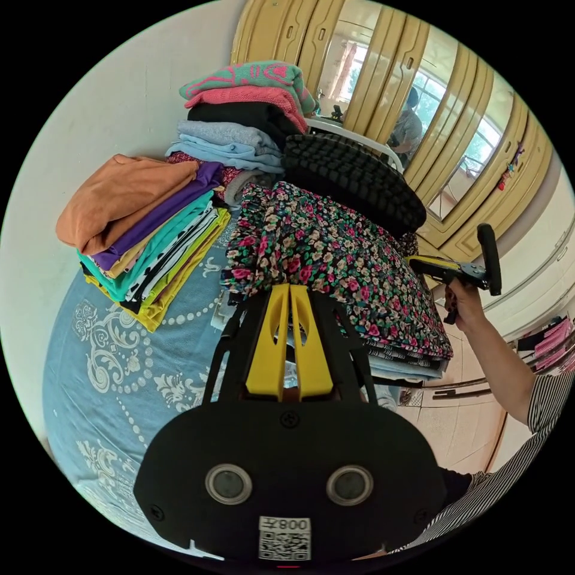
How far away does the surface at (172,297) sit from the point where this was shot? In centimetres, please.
28.8 centimetres.
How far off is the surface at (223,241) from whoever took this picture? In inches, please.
14.6 inches.
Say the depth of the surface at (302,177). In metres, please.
0.352 metres.
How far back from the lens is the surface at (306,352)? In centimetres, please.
7.7 centimetres.
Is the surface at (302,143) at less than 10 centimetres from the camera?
No.
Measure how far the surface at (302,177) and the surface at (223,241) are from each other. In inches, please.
9.7 inches.
